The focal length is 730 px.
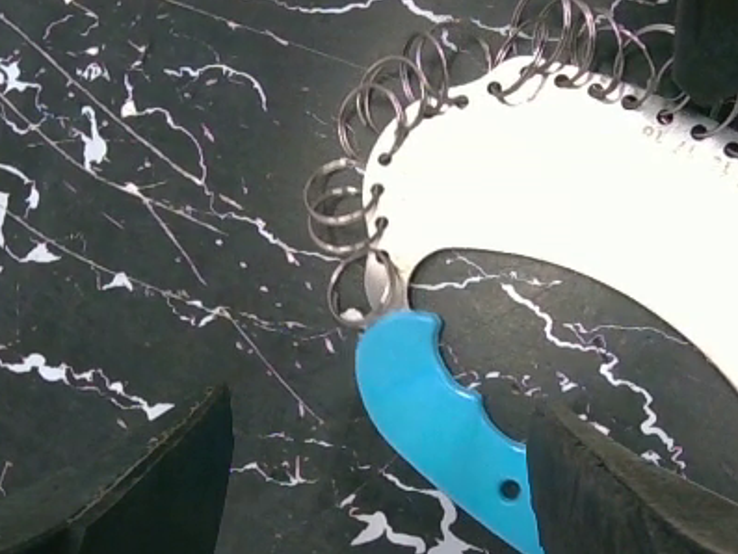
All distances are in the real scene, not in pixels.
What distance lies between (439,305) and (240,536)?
0.10 meters

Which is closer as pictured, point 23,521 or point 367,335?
point 23,521

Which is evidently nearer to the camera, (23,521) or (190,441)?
(23,521)

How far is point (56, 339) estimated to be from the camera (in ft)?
0.82

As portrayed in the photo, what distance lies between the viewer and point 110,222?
0.25 meters

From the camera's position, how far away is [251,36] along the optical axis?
0.23 metres

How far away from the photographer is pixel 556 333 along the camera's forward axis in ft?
0.65

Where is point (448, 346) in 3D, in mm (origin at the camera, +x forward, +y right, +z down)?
(208, 23, 20)

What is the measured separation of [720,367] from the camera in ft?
0.61

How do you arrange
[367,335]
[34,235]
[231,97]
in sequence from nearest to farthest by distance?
1. [367,335]
2. [231,97]
3. [34,235]

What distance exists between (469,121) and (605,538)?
141 millimetres

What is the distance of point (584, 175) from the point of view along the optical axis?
0.653 ft

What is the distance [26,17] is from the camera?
0.860 ft

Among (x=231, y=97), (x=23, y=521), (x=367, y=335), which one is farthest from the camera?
(x=231, y=97)

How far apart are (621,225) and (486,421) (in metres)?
0.06

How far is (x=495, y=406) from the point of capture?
20.3cm

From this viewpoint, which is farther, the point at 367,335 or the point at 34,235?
the point at 34,235

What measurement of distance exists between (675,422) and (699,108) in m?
0.08

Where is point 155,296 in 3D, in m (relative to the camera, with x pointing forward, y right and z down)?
(0.238, -0.070, 0.007)

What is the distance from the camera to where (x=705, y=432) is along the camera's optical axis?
7.31 inches

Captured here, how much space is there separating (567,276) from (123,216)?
144mm

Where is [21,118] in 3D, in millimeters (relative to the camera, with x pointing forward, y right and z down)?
(260, -122, -56)

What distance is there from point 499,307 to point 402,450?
1.95 inches
